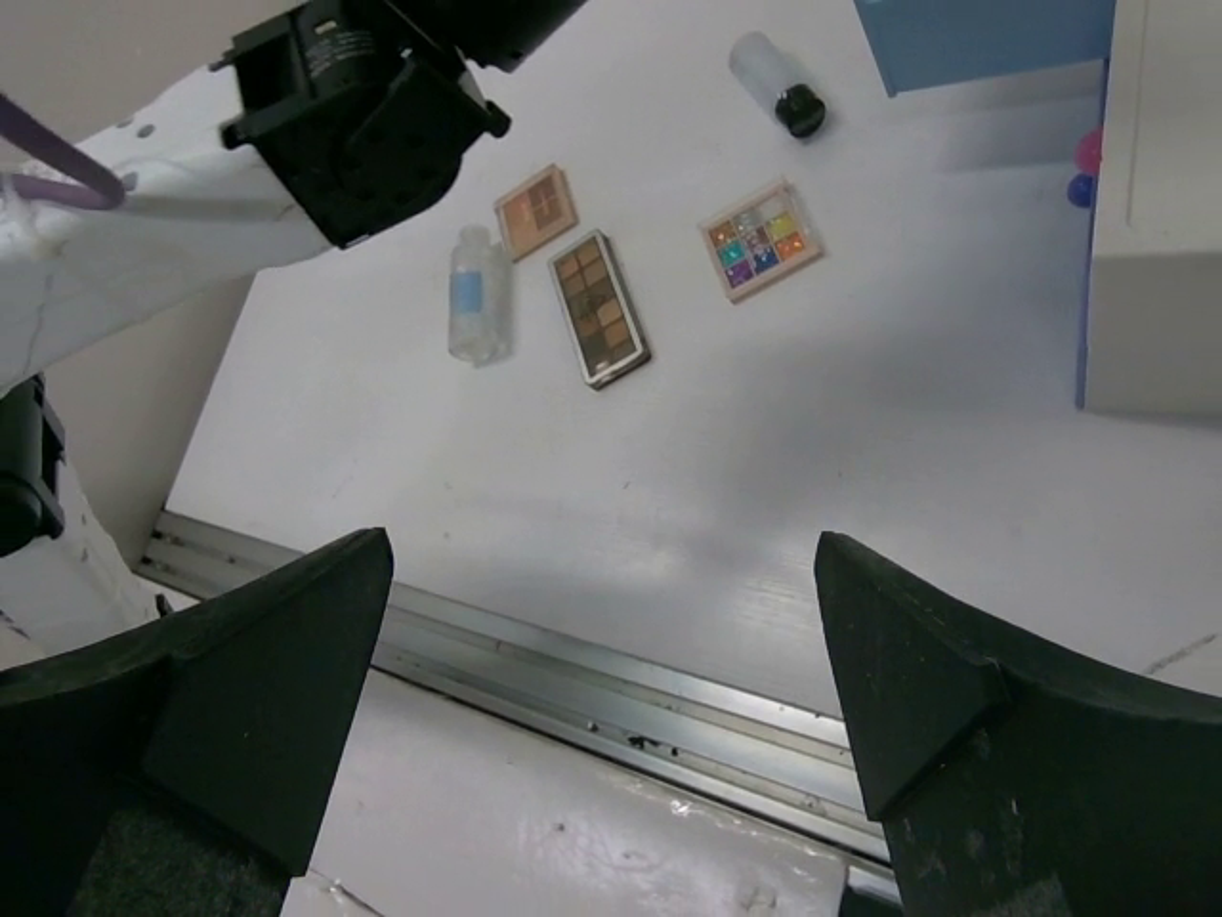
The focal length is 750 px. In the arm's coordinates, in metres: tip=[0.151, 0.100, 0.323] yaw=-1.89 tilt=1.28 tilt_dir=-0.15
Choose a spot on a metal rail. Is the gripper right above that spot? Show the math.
Metal rail: pixel (774, 759)
Where the gripper would land: (904, 669)
Offset right in the picture ≈ -0.076 m
Offset up in the picture ≈ -0.046 m
Picture right, in the arm's axes = (cos(yaw), sin(yaw)) = (cos(-1.89), sin(-1.89)) = (-0.314, -0.949)
Picture up, in the arm's axes = (-sin(yaw), cos(yaw)) = (0.949, -0.314)
Move = offset right × picture right + offset up × picture up = -0.076 × (-0.314, -0.949) + (-0.046) × (0.949, -0.314) = (-0.020, 0.087) m
Goal = tip + move = (0.151, 0.100) + (-0.020, 0.087) = (0.131, 0.187) m
Length of the move = √((-0.020)² + 0.087²) = 0.089 m
Lined up (within 0.02 m)? 0.089 ≥ 0.02, so no
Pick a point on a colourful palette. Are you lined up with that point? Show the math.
Colourful palette: pixel (757, 239)
Where the gripper would land: (904, 669)
Offset right in the picture ≈ -0.063 m
Offset up in the picture ≈ 0.294 m
Picture right, in the arm's axes = (cos(yaw), sin(yaw)) = (cos(-1.89), sin(-1.89)) = (-0.314, -0.949)
Picture up, in the arm's axes = (-sin(yaw), cos(yaw)) = (0.949, -0.314)
Move = offset right × picture right + offset up × picture up = -0.063 × (-0.314, -0.949) + 0.294 × (0.949, -0.314) = (0.299, -0.033) m
Goal = tip + move = (0.151, 0.100) + (0.299, -0.033) = (0.450, 0.067) m
Length of the move = √(0.299² + (-0.033)²) = 0.301 m
Lined up (within 0.02 m)? 0.301 ≥ 0.02, so no
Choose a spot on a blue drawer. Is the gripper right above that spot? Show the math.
Blue drawer: pixel (927, 42)
Where the gripper would land: (904, 669)
Offset right in the picture ≈ 0.070 m
Offset up in the picture ≈ 0.299 m
Picture right, in the arm's axes = (cos(yaw), sin(yaw)) = (cos(-1.89), sin(-1.89)) = (-0.314, -0.949)
Picture up, in the arm's axes = (-sin(yaw), cos(yaw)) = (0.949, -0.314)
Move = offset right × picture right + offset up × picture up = 0.070 × (-0.314, -0.949) + 0.299 × (0.949, -0.314) = (0.262, -0.160) m
Goal = tip + move = (0.151, 0.100) + (0.262, -0.160) = (0.413, -0.060) m
Length of the move = √(0.262² + (-0.160)²) = 0.307 m
Lined up (within 0.02 m)? 0.307 ≥ 0.02, so no
